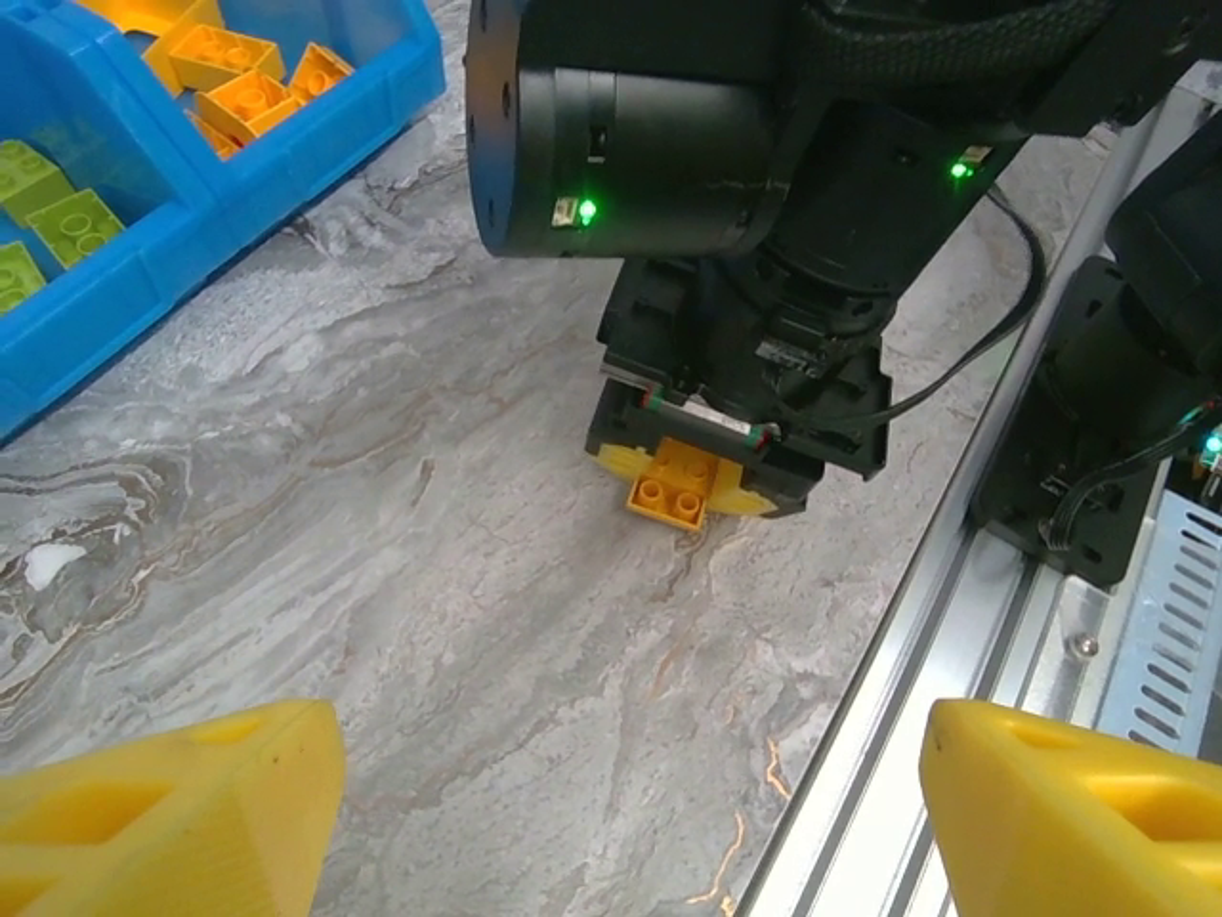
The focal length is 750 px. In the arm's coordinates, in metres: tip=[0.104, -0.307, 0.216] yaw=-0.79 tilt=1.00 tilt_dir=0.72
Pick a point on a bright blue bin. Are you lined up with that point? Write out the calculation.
Bright blue bin: pixel (86, 104)
Going straight down, the gripper lands at: (576, 852)
Offset right in the image ≈ -0.209 m
Offset up in the image ≈ 0.256 m
Image right, in the arm's axes = (cos(yaw), sin(yaw)) = (cos(-0.79), sin(-0.79)) = (0.704, -0.710)
Image up, in the arm's axes = (-sin(yaw), cos(yaw)) = (0.710, 0.704)
Move = offset right * image right + offset up * image up = -0.209 * (0.704, -0.710) + 0.256 * (0.710, 0.704) = (0.035, 0.329) m
Target = tip + move = (0.104, -0.307) + (0.035, 0.329) = (0.139, 0.022) m
Distance to move = sqrt(0.035^2 + 0.329^2) = 0.331 m
Lined up (within 0.02 m)? 0.331 >= 0.02, so no
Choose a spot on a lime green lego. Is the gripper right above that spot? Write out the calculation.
Lime green lego: pixel (73, 228)
Going straight down, the gripper lands at: (576, 852)
Offset right in the image ≈ -0.249 m
Offset up in the image ≈ 0.256 m
Image right, in the arm's axes = (cos(yaw), sin(yaw)) = (cos(-0.79), sin(-0.79)) = (0.704, -0.710)
Image up, in the arm's axes = (-sin(yaw), cos(yaw)) = (0.710, 0.704)
Move = offset right * image right + offset up * image up = -0.249 * (0.704, -0.710) + 0.256 * (0.710, 0.704) = (0.006, 0.357) m
Target = tip + move = (0.104, -0.307) + (0.006, 0.357) = (0.110, 0.050) m
Distance to move = sqrt(0.006^2 + 0.357^2) = 0.357 m
Lined up (within 0.02 m)? 0.357 >= 0.02, so no
